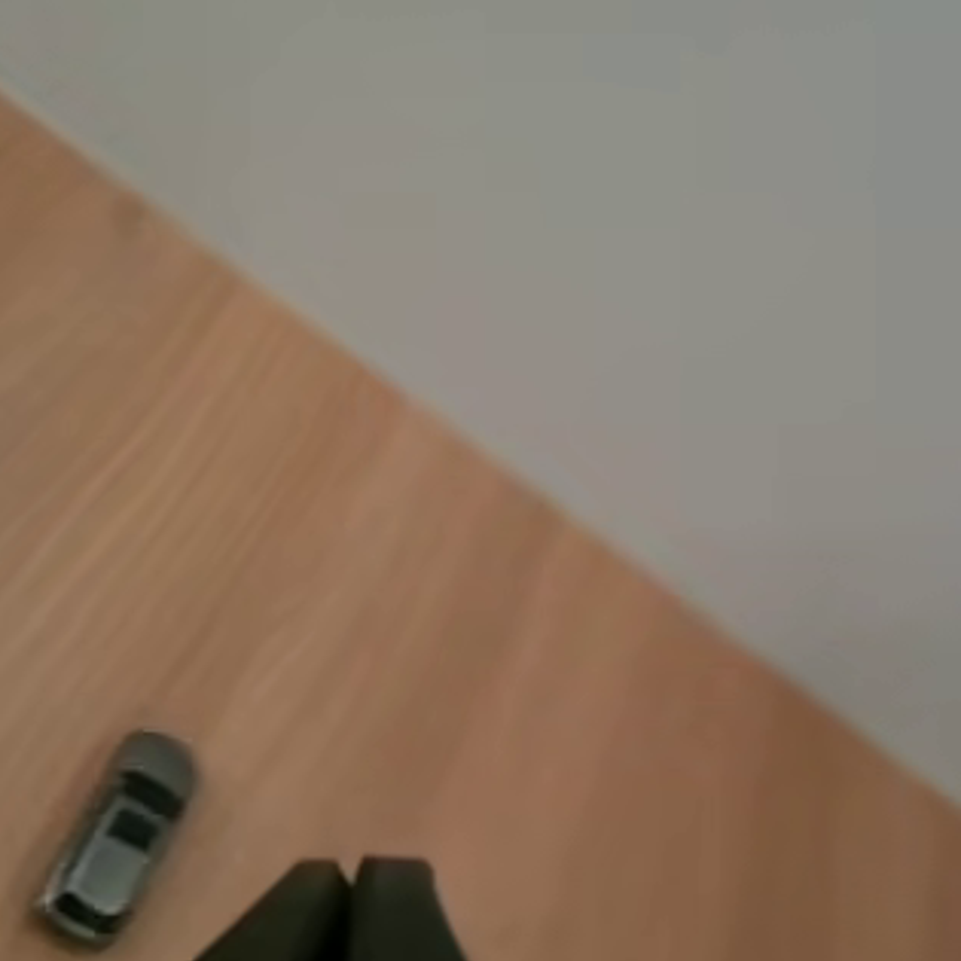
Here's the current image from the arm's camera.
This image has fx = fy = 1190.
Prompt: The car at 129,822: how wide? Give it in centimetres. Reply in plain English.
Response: A grasp on the car at 129,822 requires a jaw opening of about 2.4 cm.

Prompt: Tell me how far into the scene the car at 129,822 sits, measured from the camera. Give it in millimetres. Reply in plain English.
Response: The estimated depth of the car at 129,822 from the camera is 341 mm.

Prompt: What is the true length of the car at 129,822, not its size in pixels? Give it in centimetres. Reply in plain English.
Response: The object referred to as the car at 129,822 is roughly 6.5 cm long.

